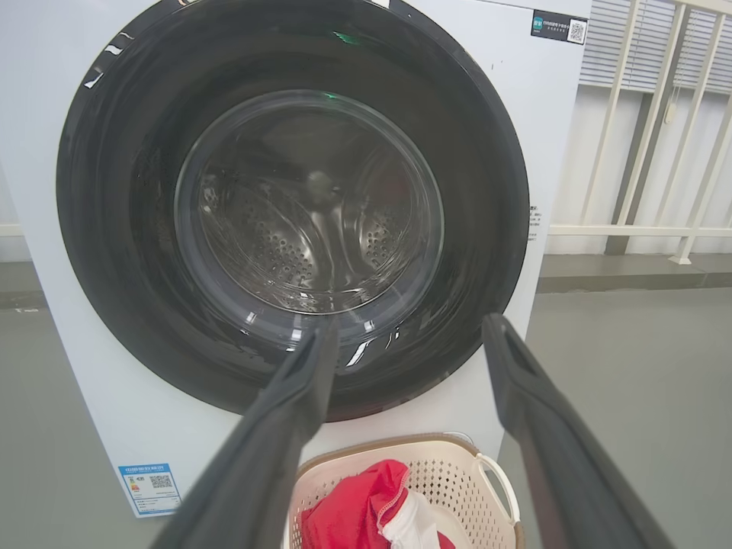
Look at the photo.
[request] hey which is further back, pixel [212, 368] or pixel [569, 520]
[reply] Pixel [212, 368]
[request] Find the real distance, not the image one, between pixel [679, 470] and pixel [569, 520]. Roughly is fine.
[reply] 35 inches
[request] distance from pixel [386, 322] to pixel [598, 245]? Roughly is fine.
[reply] 61 inches
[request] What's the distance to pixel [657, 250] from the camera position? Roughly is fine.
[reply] 62 inches
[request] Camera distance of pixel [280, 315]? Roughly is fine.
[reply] 20 inches
